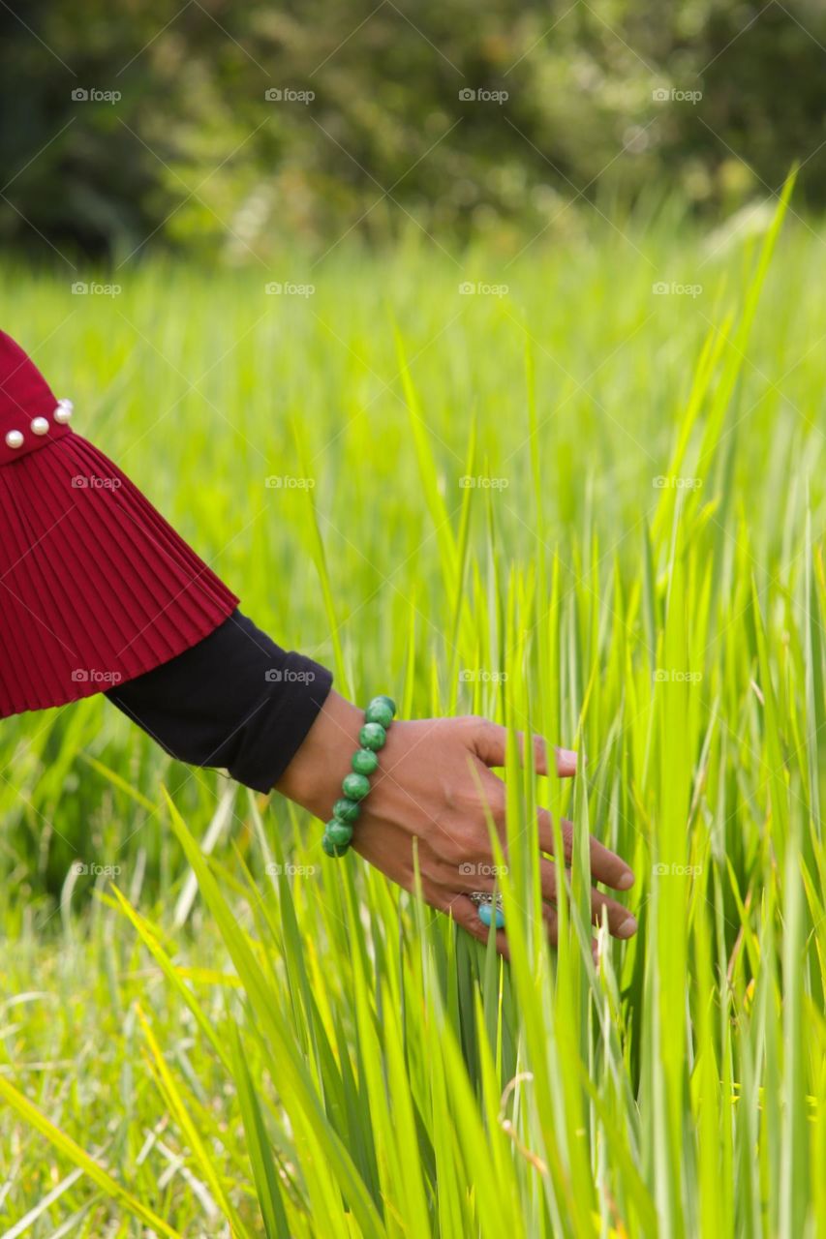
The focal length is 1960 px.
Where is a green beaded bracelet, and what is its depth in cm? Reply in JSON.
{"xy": [358, 775], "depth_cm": 90.8}
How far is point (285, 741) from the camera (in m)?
0.909
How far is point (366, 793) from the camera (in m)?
0.907
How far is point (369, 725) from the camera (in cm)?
91.3
